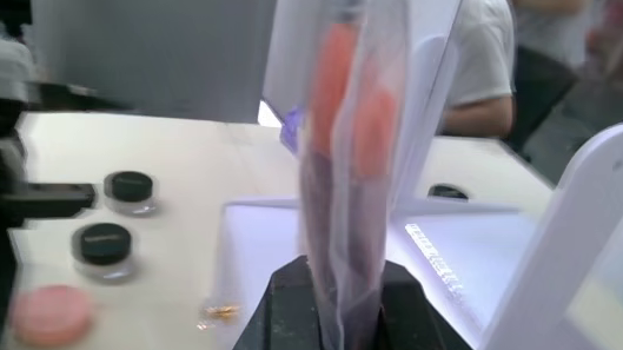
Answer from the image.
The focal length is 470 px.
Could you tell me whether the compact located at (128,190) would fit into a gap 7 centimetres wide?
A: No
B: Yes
B
